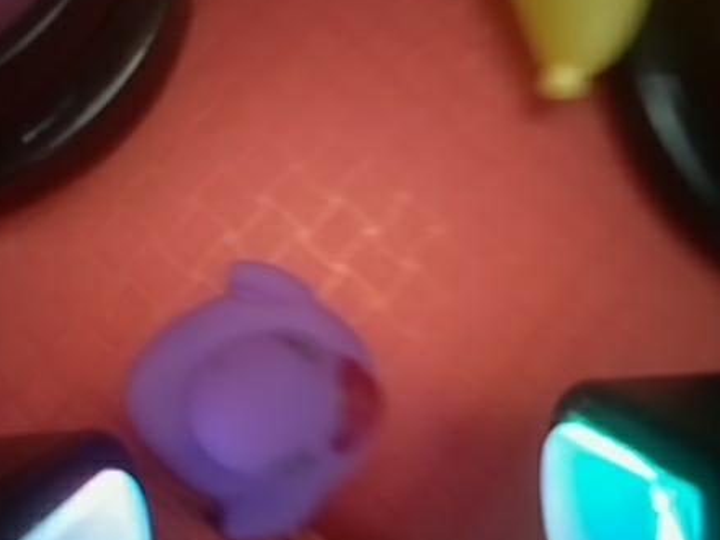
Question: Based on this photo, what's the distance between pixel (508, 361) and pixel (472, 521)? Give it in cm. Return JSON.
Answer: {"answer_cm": 2.7}

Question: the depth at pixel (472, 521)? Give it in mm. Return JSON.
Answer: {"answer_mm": 86}

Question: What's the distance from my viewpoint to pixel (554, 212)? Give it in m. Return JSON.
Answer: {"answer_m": 0.096}

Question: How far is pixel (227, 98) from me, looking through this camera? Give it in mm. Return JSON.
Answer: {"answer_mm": 91}

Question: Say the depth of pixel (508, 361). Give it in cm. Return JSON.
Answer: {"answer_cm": 9.1}

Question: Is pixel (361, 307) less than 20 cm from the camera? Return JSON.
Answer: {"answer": true}

